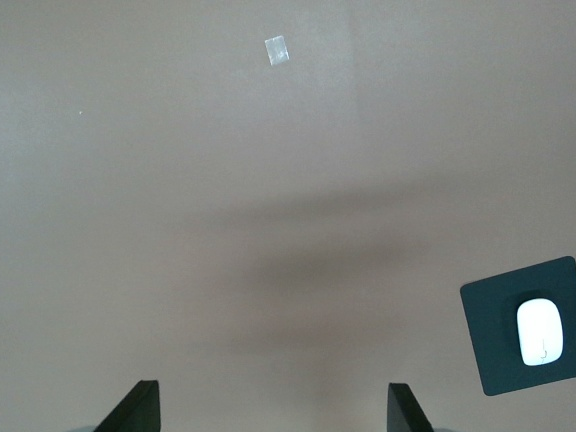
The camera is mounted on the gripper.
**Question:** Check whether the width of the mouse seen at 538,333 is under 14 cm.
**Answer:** yes

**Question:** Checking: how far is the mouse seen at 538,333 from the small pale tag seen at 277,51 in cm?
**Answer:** about 54.0 cm

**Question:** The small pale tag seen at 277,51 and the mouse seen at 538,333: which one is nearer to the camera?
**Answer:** the small pale tag

